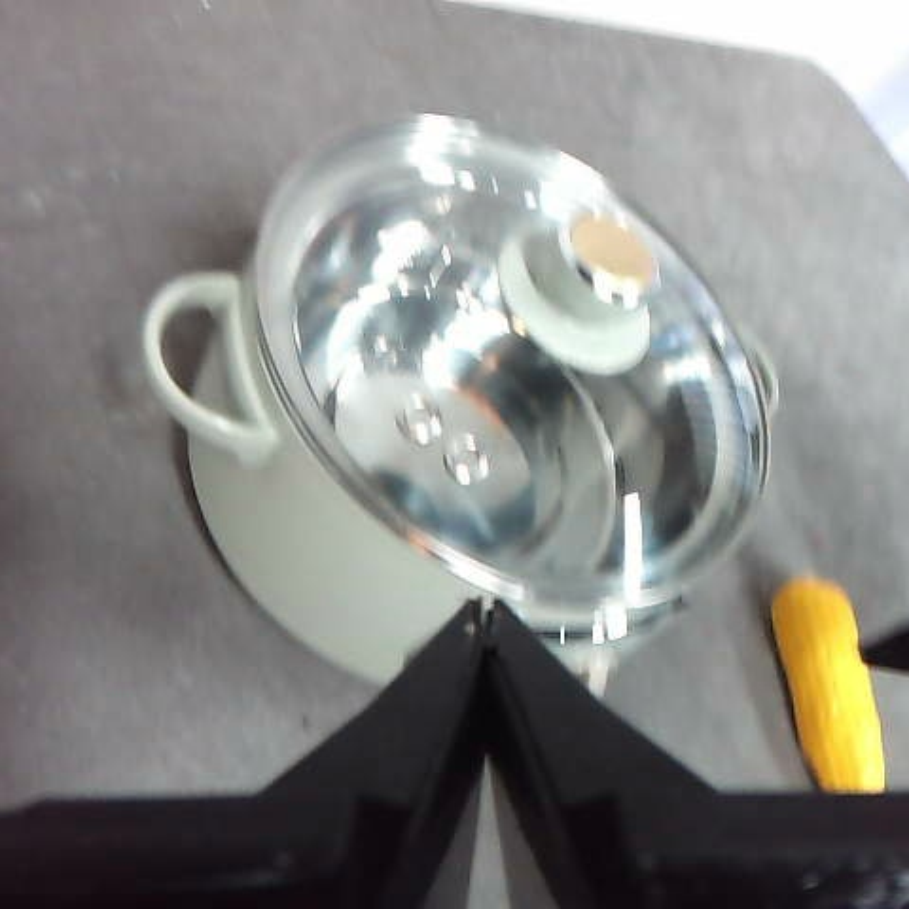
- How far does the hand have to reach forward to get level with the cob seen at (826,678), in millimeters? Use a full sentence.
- Moving straight along its axis, the tool tip reaches the level of the cob seen at (826,678) after 297 mm.
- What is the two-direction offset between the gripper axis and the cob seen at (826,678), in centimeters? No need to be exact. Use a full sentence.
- It's 19 cm to the right and 22 cm down in the gripper's frame.
